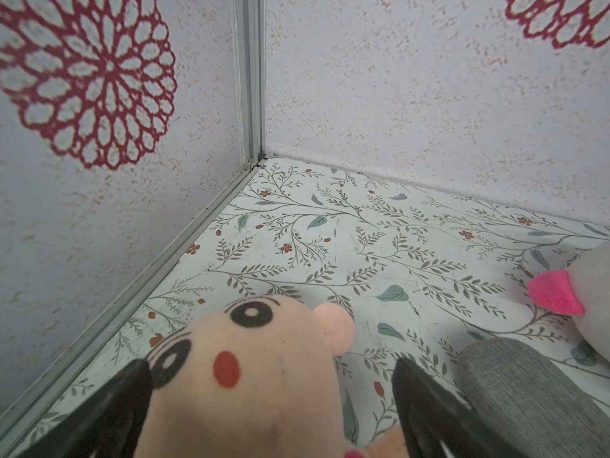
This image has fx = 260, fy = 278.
The photo places the point at (x=403, y=165) at a depth of 42.8 cm.
Comparing the point at (x=512, y=42) and the point at (x=390, y=336), the smaller distance from the camera belongs to the point at (x=390, y=336).
In this image, the depth of the point at (x=431, y=146) is roughly 40.5 cm.
Out of the point at (x=544, y=227) and the point at (x=262, y=101), the one further from the camera is the point at (x=262, y=101).
The point at (x=262, y=101) and the point at (x=512, y=42) are 33.4 cm apart.
The point at (x=5, y=222) appears at a camera distance of 16.7 cm.
